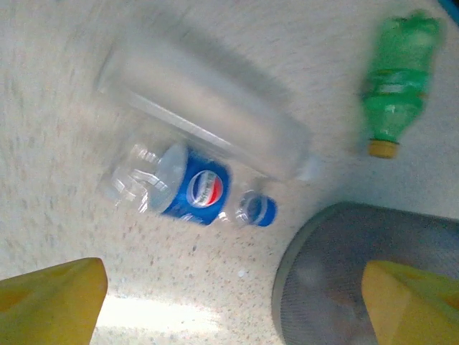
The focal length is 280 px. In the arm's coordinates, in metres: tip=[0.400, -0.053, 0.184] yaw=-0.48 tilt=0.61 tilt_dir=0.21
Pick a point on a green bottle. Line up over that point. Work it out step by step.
Green bottle: at (398, 79)
Where the gripper would land: (156, 206)
Offset right in the image ≈ 0.260 m
Offset up in the image ≈ 0.112 m
Image right, in the arm's axes = (cos(yaw), sin(yaw)) = (cos(-0.48), sin(-0.48)) = (0.887, -0.462)
Image up, in the arm's axes = (-sin(yaw), cos(yaw)) = (0.462, 0.887)
Move = offset right × image right + offset up × image up = 0.260 × (0.887, -0.462) + 0.112 × (0.462, 0.887) = (0.282, -0.021) m
New position = tip + move = (0.400, -0.053) + (0.282, -0.021) = (0.682, -0.074) m
Length of the move = √(0.282² + (-0.021)²) = 0.283 m
Lined up before the move (within 0.02 m)? 0.283 ≥ 0.02, so no
